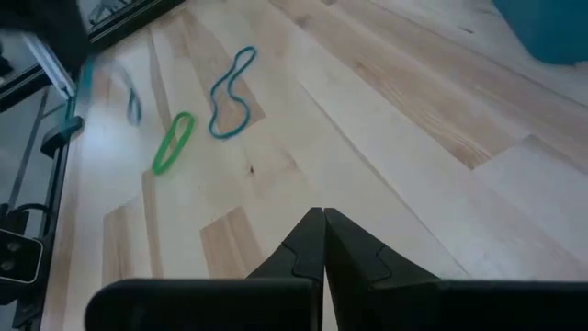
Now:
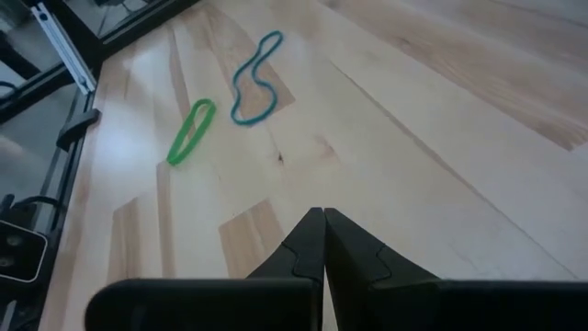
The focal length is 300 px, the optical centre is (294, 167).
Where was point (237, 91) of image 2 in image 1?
[214, 105]
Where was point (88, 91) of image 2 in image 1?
[69, 96]
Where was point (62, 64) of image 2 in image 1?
[38, 67]
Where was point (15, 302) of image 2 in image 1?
[16, 301]
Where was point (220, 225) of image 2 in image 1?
[202, 229]
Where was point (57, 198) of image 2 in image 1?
[47, 205]
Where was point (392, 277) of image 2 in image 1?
on the gripper
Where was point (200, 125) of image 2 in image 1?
[181, 137]
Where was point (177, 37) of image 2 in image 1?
[156, 43]
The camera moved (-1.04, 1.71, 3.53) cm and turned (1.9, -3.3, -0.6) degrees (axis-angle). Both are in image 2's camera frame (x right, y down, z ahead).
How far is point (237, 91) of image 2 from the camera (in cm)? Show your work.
In image 1: (214, 105)
Lens distortion: small
Corrected for the turn = (214, 105) rotated by (-1.9, 3.3, 0.6) degrees = (233, 115)
Disparity in y = 115 - 91 = 24 px
Pixels from centre = 115 - 167 = -52 px
Depth = (focal length * move down - pixels from centre * move ahead) / disparity = (300 * 1.71 - (-52) * 3.53) / 24 = (513 - (-183.56)) / 24 = 696.56 / 24 = 29.0 cm
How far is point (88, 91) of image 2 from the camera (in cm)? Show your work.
In image 1: (69, 96)
Lens distortion: small
Corrected for the turn = (69, 96) rotated by (-1.9, 3.3, 0.6) degrees = (97, 107)
Disparity in y = 107 - 91 = 16 px
Pixels from centre = 107 - 167 = -60 px
Depth = (focal length * move down - pixels from centre * move ahead) / disparity = (300 * 1.71 - (-60) * 3.53) / 16 = (513 - (-211.8)) / 16 = 724.8 / 16 = 45.3 cm
